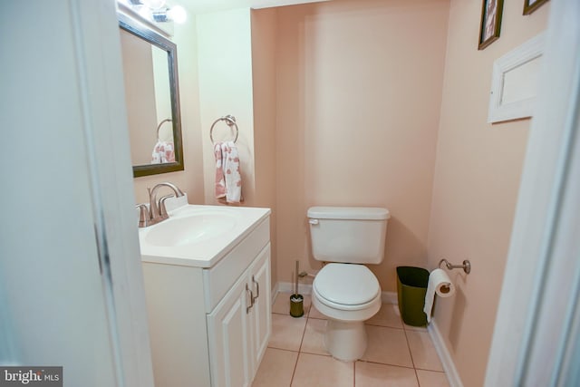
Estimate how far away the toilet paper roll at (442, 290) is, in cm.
136.6
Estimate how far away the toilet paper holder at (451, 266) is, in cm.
127.5
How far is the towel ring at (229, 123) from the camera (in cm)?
156.2
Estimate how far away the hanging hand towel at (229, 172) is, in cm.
152.0
